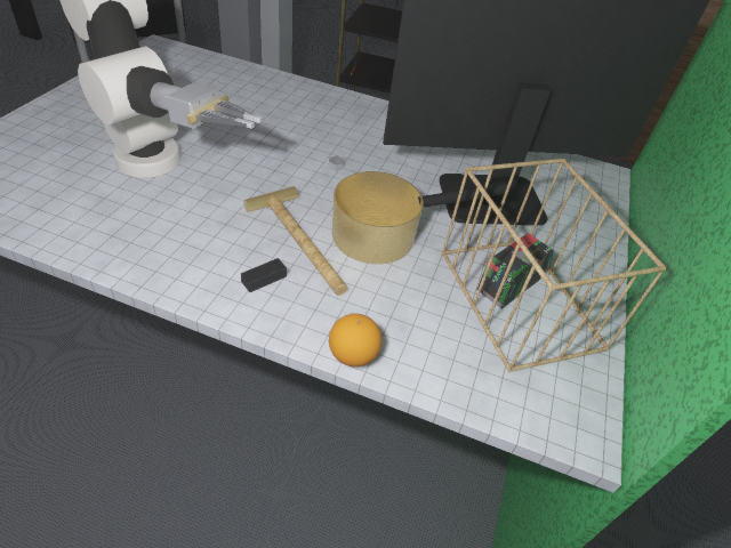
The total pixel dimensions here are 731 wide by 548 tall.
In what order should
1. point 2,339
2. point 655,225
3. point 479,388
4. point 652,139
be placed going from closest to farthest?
1. point 479,388
2. point 655,225
3. point 652,139
4. point 2,339

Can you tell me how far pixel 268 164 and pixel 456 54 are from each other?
0.479 metres

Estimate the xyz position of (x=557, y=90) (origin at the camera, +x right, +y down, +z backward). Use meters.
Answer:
(0.365, -0.348, -1.026)

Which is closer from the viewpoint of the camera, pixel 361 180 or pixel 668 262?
pixel 668 262

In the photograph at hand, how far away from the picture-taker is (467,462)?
1654 millimetres

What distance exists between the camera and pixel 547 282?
29.36 inches

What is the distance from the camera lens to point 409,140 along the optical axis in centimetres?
107.9

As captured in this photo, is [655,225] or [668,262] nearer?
[668,262]

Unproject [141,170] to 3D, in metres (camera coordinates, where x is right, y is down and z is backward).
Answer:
(-0.463, -0.213, -1.117)

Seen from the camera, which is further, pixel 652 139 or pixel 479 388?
pixel 652 139

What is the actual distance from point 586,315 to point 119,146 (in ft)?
3.097

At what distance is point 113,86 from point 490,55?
0.639 metres

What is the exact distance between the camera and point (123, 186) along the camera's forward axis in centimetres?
110.8

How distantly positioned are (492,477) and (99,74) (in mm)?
1452

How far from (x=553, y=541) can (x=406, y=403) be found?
43.9 centimetres

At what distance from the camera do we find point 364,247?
998 millimetres

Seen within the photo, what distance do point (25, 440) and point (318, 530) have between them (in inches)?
34.69

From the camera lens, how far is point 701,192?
0.858 m

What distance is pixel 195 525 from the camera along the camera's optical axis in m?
1.445

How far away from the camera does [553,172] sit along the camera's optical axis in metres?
1.318

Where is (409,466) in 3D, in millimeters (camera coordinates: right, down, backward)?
(132, 578, -1626)

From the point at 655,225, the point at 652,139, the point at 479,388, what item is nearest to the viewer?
the point at 479,388

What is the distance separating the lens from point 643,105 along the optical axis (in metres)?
1.064
